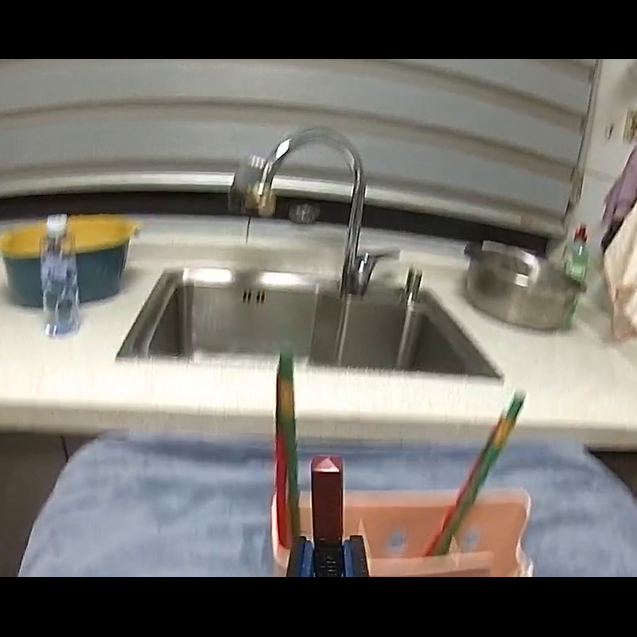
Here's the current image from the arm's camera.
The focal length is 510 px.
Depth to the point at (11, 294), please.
85.8 cm.
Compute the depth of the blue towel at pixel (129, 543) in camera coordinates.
43.0 cm.
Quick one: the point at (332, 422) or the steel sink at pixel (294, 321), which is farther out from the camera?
The steel sink at pixel (294, 321).
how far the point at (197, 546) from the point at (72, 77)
101.1 cm.
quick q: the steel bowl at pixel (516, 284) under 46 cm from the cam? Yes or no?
No.
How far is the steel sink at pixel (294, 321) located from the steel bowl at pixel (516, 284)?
46.3 cm.
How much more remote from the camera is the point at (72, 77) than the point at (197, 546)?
50.3 cm.
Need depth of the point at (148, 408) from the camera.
56.7 cm.
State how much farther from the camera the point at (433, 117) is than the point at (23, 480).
49.2 cm.
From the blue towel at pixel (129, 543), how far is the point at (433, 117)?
104.0 cm.
